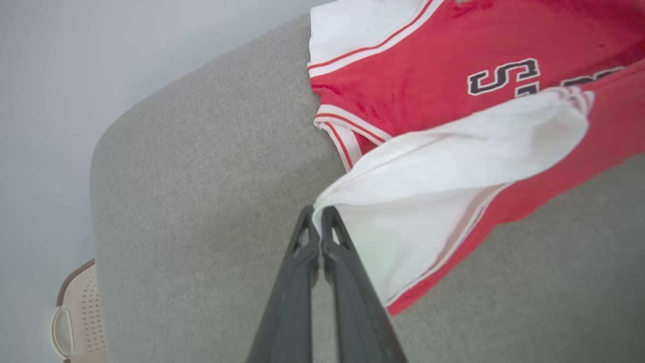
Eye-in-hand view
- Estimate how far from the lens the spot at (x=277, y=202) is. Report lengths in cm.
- 25.6 cm.
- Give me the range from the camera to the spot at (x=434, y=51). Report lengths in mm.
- It's about 243 mm away.
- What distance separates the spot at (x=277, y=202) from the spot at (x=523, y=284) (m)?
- Straight line: 0.226 m.
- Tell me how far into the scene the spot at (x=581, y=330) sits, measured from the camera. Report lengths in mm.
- I'd say 176 mm.
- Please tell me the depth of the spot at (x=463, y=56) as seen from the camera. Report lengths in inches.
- Approximately 9.2 in.
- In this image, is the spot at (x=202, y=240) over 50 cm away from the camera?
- no
